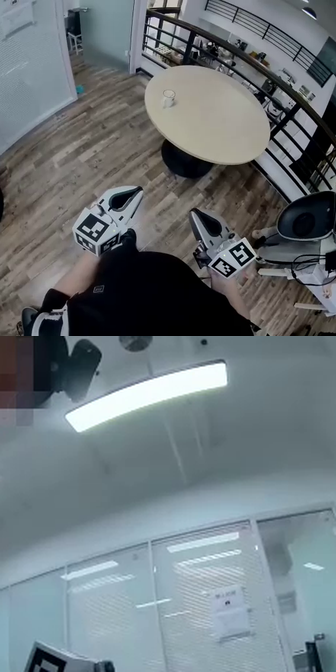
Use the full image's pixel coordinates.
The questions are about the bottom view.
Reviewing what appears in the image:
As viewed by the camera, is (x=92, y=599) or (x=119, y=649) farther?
(x=92, y=599)

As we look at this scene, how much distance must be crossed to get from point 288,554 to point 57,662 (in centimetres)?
228.9

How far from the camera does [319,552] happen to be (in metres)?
1.902

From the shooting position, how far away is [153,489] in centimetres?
267.9

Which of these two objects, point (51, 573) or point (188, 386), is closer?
point (188, 386)

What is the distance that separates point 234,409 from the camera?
96.15 inches

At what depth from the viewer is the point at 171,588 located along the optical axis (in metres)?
1.966

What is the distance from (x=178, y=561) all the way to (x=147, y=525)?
0.564m

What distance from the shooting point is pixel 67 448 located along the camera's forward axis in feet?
9.133

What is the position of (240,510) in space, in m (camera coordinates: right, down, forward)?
(0.722, 0.037, 2.185)

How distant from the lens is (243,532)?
2.037m

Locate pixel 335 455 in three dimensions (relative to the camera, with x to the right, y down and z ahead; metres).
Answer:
(1.780, -0.667, 2.066)

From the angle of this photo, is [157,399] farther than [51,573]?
No

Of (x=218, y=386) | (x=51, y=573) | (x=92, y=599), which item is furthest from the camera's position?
(x=51, y=573)

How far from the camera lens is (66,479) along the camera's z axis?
3.134m

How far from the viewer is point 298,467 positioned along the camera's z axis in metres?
2.257

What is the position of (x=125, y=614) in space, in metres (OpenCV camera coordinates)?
(-0.452, 1.010, 1.982)

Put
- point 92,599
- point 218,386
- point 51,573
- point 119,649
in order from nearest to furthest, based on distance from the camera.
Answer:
point 218,386 → point 119,649 → point 92,599 → point 51,573

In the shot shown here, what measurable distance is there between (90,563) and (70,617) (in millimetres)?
612

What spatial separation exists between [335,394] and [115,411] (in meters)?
2.047

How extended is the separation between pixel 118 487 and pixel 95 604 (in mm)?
1382

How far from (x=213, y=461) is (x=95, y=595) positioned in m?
1.950

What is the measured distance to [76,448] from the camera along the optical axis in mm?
2793
